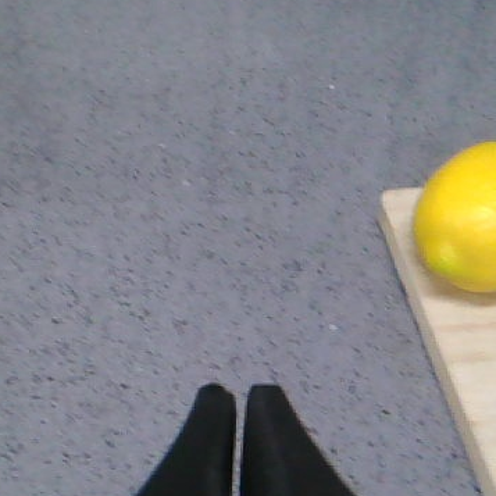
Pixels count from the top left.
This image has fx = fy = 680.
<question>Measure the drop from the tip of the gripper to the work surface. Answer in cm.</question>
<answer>18.5</answer>
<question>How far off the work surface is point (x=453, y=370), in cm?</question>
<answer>2.0</answer>
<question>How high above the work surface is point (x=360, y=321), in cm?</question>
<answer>0.0</answer>
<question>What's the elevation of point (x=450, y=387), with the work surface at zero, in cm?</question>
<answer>1.5</answer>
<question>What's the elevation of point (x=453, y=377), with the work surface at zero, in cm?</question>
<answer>1.9</answer>
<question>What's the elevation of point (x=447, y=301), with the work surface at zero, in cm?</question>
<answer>1.9</answer>
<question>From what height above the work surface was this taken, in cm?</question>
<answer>29.3</answer>
